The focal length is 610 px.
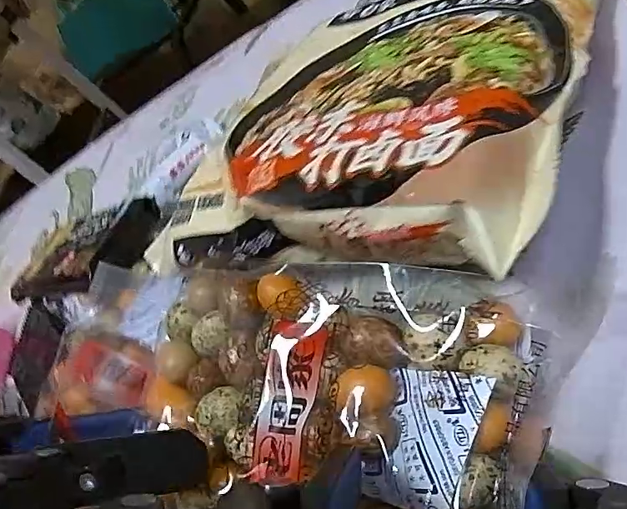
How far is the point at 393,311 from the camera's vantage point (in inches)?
6.56

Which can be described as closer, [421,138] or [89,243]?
[421,138]

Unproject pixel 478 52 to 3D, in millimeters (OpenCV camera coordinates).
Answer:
(51, -67, 192)

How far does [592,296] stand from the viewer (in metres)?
0.160

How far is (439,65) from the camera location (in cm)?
20.1

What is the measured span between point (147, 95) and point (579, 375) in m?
1.568

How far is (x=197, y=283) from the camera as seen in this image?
23.0cm

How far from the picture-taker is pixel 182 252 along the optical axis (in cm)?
24.4

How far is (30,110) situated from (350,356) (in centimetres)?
184.5

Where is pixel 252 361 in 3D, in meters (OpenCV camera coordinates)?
(-0.019, 0.033, 0.192)

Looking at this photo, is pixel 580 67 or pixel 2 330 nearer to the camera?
pixel 580 67

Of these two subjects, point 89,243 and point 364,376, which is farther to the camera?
point 89,243

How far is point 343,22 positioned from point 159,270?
5.33 inches

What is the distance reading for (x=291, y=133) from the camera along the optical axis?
8.67 inches

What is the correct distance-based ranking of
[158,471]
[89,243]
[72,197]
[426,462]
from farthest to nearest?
[72,197] > [89,243] > [158,471] > [426,462]

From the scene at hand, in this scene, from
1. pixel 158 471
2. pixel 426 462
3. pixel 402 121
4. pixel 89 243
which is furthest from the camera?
pixel 89 243

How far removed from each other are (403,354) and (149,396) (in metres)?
0.108

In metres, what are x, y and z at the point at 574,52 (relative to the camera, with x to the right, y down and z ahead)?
(0.080, -0.067, 0.180)

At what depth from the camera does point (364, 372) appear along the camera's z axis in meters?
0.153

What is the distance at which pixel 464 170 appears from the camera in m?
0.160

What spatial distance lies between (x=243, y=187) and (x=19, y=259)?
0.390 metres

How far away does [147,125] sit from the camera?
475mm

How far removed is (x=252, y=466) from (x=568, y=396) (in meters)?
0.089
